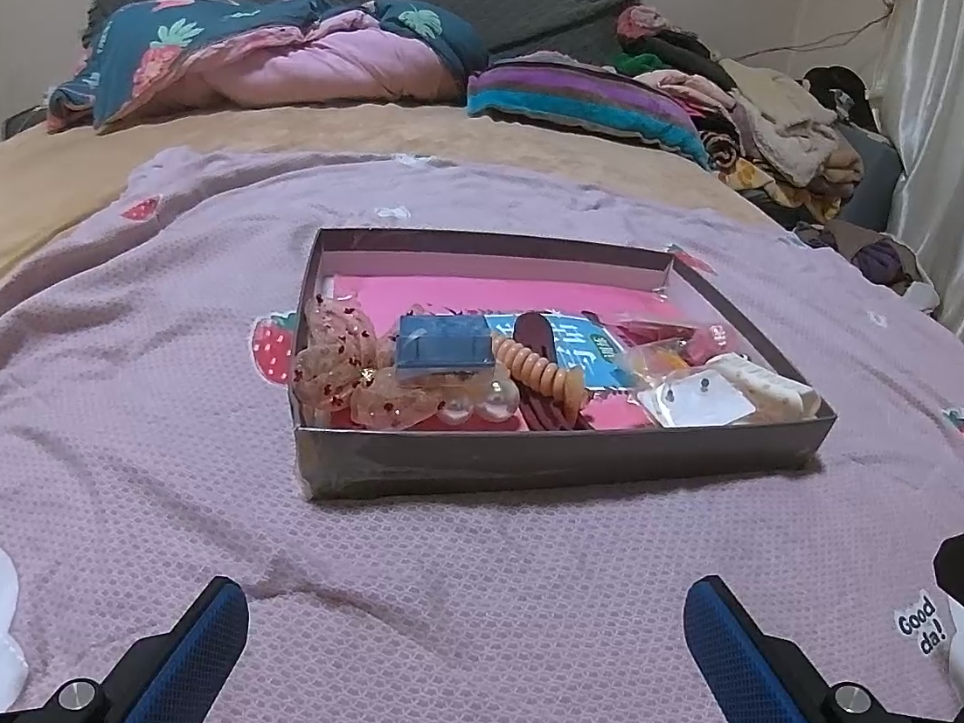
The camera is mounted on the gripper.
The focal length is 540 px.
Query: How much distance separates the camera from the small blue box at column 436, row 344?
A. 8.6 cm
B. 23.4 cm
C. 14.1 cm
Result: B
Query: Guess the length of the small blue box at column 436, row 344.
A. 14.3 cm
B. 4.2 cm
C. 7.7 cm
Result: B
